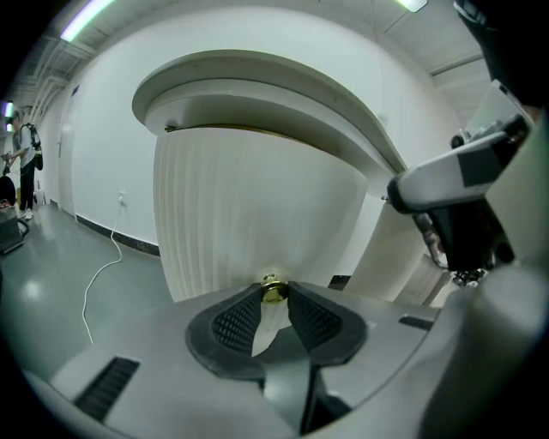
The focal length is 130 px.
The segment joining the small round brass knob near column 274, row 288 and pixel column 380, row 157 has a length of 211 millimeters.
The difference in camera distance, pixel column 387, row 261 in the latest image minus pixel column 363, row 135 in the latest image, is 345 millimeters.
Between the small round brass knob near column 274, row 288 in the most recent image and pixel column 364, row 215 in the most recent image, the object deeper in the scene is pixel column 364, row 215 in the most recent image.
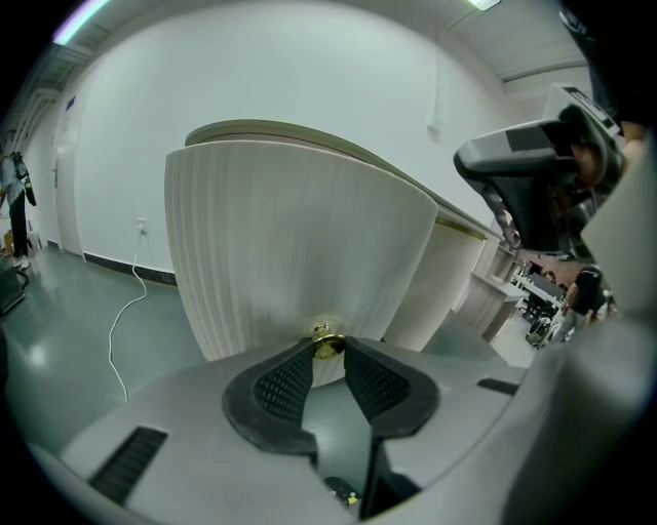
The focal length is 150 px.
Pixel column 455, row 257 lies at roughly 528 millimeters from the camera.
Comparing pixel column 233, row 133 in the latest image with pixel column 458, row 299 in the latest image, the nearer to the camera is pixel column 233, row 133 in the latest image.
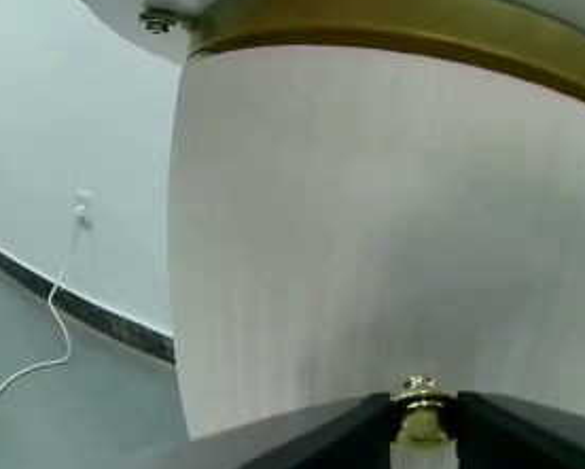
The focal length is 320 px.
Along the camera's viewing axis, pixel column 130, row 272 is 1070 millimeters out.
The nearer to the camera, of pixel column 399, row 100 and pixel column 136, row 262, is pixel column 399, row 100.
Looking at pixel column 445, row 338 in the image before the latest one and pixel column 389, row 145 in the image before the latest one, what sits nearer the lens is pixel column 389, row 145 in the image before the latest one.
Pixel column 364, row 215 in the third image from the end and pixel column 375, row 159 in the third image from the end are 824 millimeters apart.
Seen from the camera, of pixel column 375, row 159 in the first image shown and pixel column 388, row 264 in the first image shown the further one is pixel column 388, row 264 in the first image shown.
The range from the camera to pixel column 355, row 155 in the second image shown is 189 millimeters.
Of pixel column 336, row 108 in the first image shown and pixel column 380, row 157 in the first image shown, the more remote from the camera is pixel column 380, row 157 in the first image shown.
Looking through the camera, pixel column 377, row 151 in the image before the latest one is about 726 millimeters away.
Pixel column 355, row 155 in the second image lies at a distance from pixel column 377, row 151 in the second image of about 748 millimeters.
